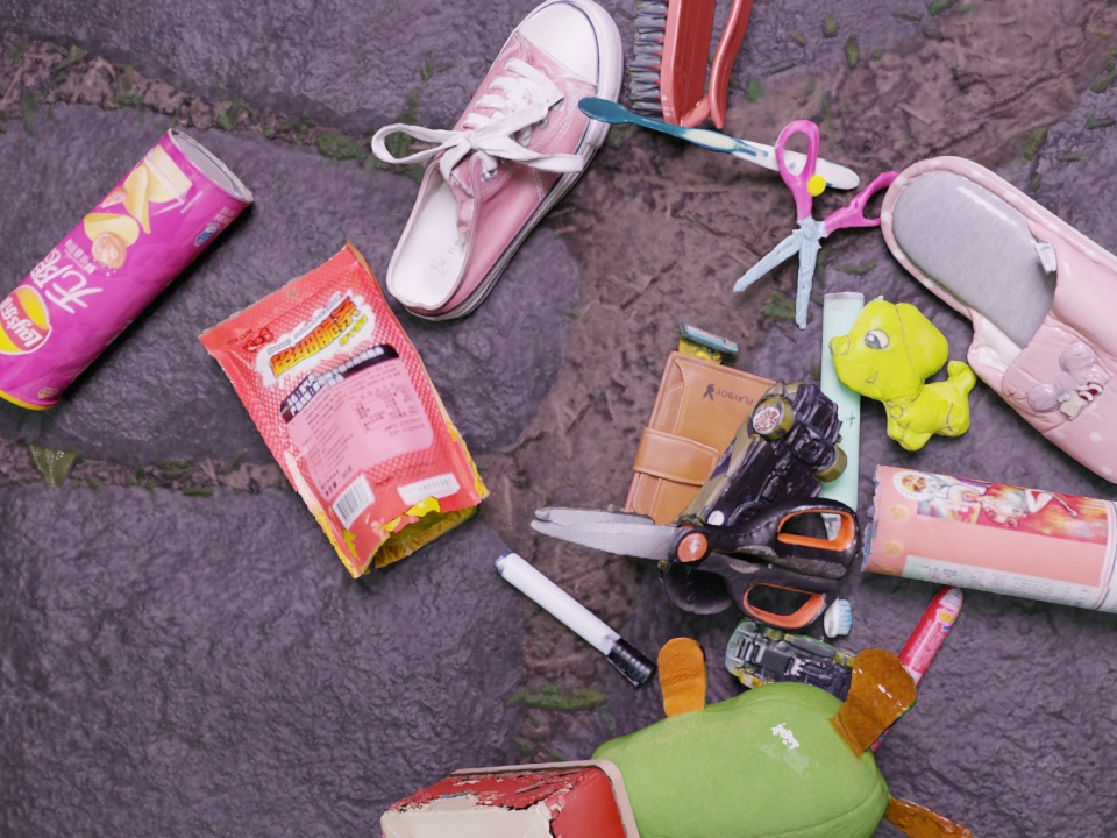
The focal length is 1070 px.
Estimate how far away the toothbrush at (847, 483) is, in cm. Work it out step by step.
Edges: (843, 292), (832, 638)
True size across the view ≈ 22.4 cm
Size in pixels = √((843 − 832)² + (638 − 292)²) = 346 px
Depth = focal length × true size ÷ size in pixels = 1070 × 22.4 ÷ 346 = 69.3 cm
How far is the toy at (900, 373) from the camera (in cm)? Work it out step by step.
Edges: (858, 313), (964, 434)
True size across the view ≈ 10.2 cm
Size in pixels = √((964 − 858)² + (434 − 313)²) = 161 px
Depth = focal length × true size ÷ size in pixels = 1070 × 10.2 ÷ 161 = 67.8 cm
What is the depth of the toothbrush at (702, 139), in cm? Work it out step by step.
Edges: (580, 102), (858, 181)
True size across the view ≈ 18.6 cm
Size in pixels = √((858 − 580)² + (181 − 102)²) = 289 px
Depth = focal length × true size ÷ size in pixels = 1070 × 18.6 ÷ 289 = 68.9 cm
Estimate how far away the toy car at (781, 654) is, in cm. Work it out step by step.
Edges: (726, 646), (850, 682)
True size across the view ≈ 8.3 cm
Size in pixels = √((850 − 726)² + (682 − 646)²) = 129 px
Depth = focal length × true size ÷ size in pixels = 1070 × 8.3 ÷ 129 = 68.8 cm
